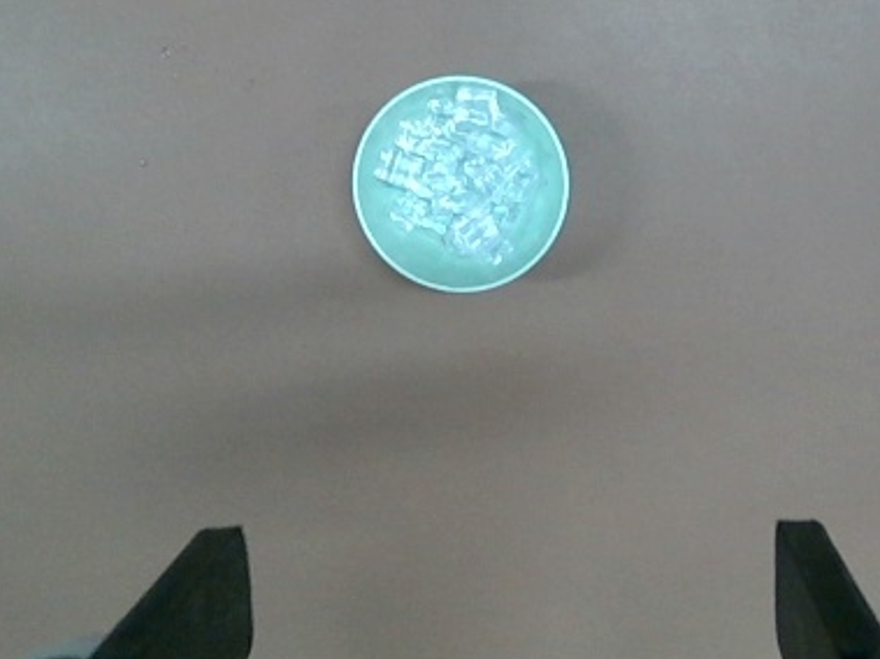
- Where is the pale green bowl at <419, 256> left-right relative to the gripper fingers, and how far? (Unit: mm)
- 84 mm left
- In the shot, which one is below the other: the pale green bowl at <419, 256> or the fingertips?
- the fingertips
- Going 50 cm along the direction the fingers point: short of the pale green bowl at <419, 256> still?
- no
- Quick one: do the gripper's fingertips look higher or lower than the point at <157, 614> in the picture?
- higher
